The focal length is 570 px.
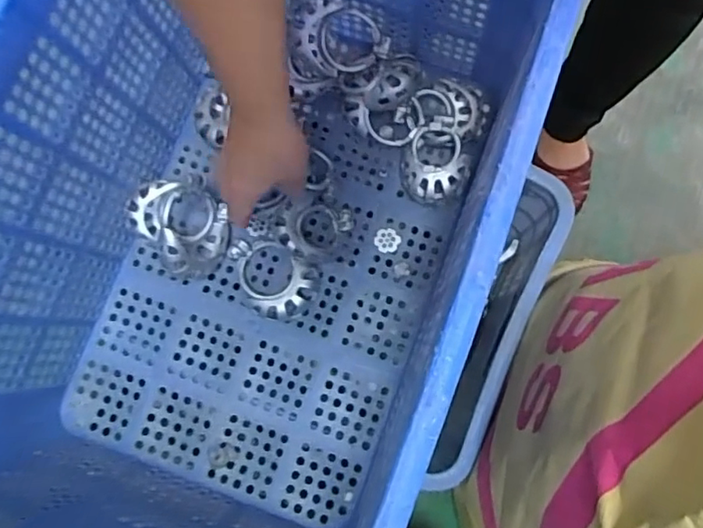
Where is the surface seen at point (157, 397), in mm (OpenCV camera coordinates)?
(-198, 136, 611)

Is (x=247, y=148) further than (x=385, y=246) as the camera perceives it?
No

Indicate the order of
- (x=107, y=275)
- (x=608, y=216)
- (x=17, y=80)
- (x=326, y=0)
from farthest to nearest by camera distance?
1. (x=608, y=216)
2. (x=107, y=275)
3. (x=326, y=0)
4. (x=17, y=80)

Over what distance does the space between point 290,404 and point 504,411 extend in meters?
0.215

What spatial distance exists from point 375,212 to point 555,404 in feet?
0.941

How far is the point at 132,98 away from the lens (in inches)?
20.94

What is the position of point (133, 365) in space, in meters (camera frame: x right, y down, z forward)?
(-0.225, 0.105, 0.617)

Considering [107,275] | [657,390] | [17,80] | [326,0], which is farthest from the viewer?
[107,275]

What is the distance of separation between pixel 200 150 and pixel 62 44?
8.37 inches

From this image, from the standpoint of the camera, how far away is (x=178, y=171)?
64.5 cm

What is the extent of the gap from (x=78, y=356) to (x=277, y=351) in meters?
0.203

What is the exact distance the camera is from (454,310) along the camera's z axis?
31.9 centimetres

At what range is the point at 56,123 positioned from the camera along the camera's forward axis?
456mm

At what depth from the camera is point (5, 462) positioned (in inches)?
19.48

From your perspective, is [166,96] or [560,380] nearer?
[560,380]

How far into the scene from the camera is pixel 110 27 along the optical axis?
18.39 inches

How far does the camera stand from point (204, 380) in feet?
1.994

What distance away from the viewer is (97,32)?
17.93 inches

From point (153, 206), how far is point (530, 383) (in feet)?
1.331

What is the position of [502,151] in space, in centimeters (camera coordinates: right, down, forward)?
(8.9, -6.6, 33.0)

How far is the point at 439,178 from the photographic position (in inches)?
22.85

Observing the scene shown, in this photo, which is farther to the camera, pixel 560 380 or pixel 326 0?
pixel 326 0

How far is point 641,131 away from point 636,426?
2.393 feet
